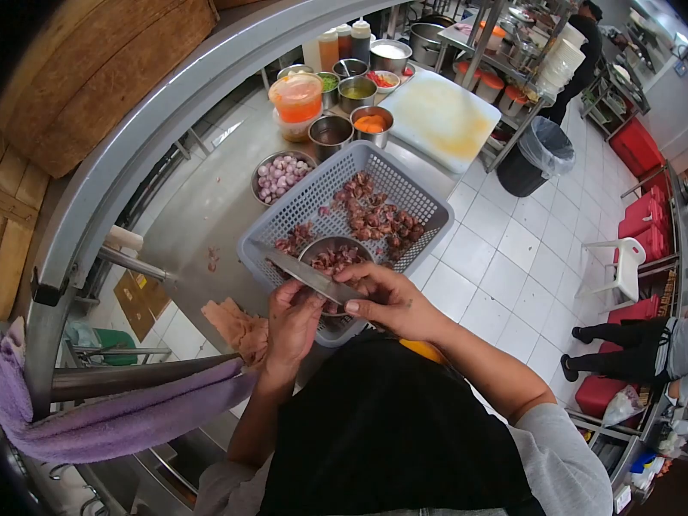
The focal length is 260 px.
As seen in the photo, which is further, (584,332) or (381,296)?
(584,332)

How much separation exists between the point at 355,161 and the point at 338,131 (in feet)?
0.354

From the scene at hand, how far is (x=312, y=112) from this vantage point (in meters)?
0.631

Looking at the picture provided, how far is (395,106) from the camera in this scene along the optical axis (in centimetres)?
74.9

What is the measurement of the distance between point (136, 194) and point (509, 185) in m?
2.518

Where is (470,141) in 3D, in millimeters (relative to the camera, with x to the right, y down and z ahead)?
(385, -369, 695)

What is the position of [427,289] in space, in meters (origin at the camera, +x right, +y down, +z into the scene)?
(0.469, 0.174, 1.432)

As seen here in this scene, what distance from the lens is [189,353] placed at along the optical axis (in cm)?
130.9

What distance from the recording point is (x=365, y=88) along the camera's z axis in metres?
0.696

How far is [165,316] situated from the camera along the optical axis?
135.6 cm

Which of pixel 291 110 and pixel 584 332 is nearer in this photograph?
pixel 291 110

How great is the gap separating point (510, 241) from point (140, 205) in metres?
2.573

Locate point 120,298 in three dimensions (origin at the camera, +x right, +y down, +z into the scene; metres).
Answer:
(-1.599, 0.258, 1.354)

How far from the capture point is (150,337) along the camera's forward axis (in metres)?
1.317

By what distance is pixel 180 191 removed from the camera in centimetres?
68.7

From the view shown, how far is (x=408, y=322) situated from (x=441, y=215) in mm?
334

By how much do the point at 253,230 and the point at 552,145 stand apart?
175.7 centimetres

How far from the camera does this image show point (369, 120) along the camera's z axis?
68.2 cm

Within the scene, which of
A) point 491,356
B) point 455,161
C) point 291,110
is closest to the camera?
point 491,356

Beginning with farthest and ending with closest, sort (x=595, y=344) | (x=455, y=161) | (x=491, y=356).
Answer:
(x=595, y=344) → (x=455, y=161) → (x=491, y=356)

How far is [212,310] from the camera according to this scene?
59.0 cm

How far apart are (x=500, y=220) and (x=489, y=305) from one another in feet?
1.883
